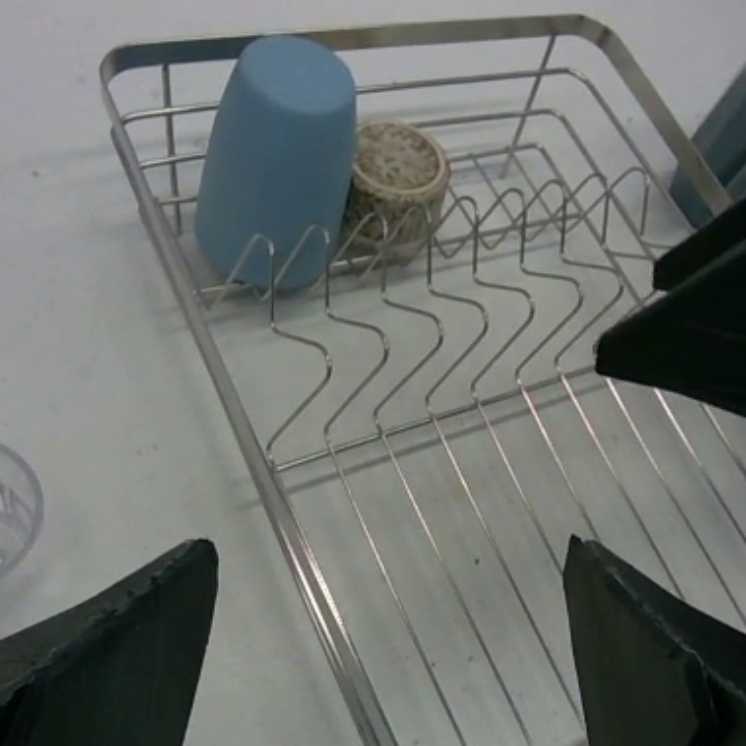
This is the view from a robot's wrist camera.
If I tell a helper to swap the speckled cup at 402,170 with the blue cup at 276,180, in which direction would they carry the speckled cup at 402,170 across the image, left or right?
left
To swap the speckled cup at 402,170 and the blue cup at 276,180, which way should someone at the camera slide the speckled cup at 402,170, right or left?
left
